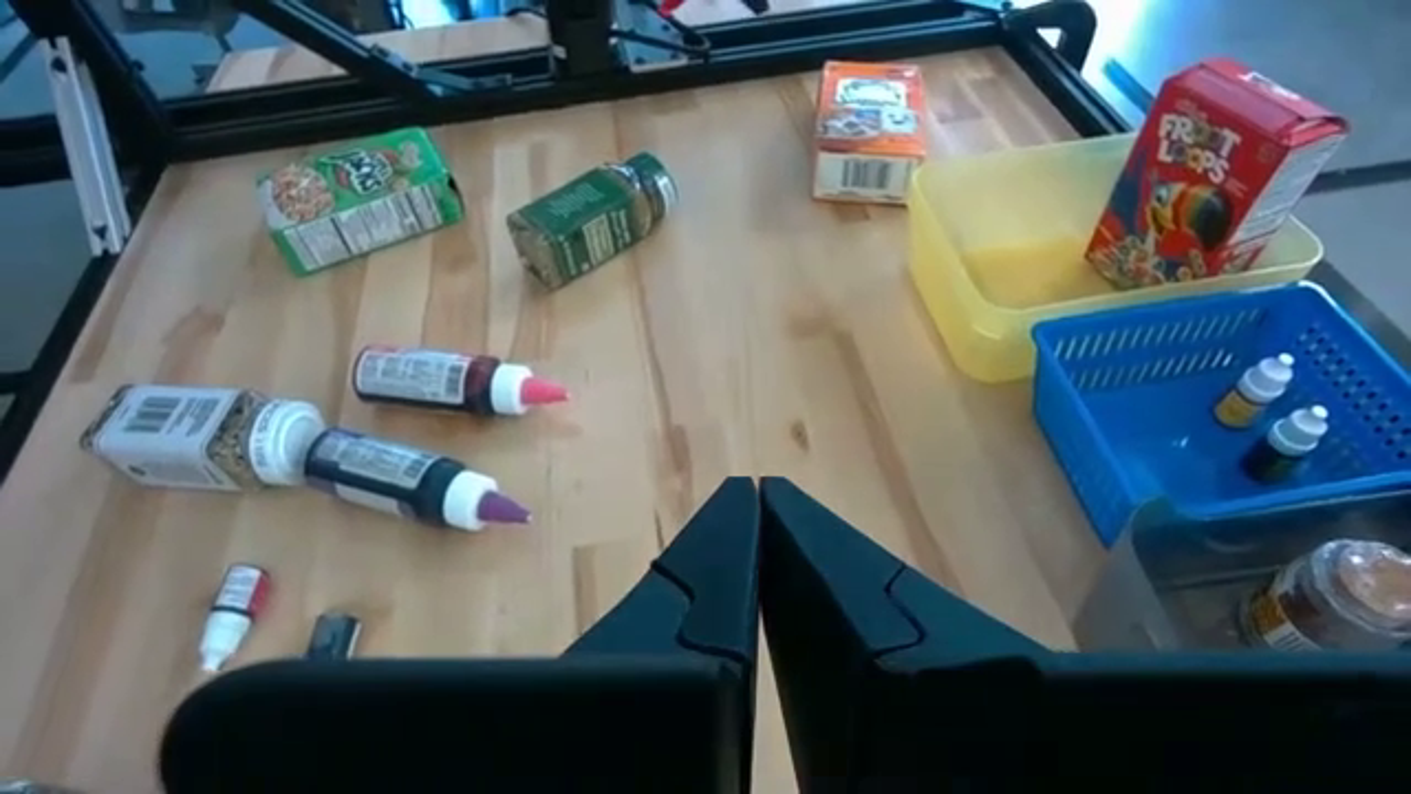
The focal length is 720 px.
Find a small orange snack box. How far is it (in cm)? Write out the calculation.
Pixel: (869, 133)
Edges: (817, 130), (925, 134)
Size in pixels = sqrt((925 - 817)^2 + (134 - 130)^2) = 108 px
Actual size ≈ 7.3 cm
Depth = focal length * actual size / size in pixels = 720 * 7.3 / 108 = 48.7 cm
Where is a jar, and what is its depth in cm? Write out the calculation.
Pixel: (188, 437)
Edges: (85, 430), (309, 445)
Size in pixels = sqrt((309 - 85)^2 + (445 - 430)^2) = 225 px
Actual size ≈ 11.8 cm
Depth = focal length * actual size / size in pixels = 720 * 11.8 / 225 = 37.8 cm
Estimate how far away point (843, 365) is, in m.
0.419
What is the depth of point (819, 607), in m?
0.072
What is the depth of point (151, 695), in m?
0.322
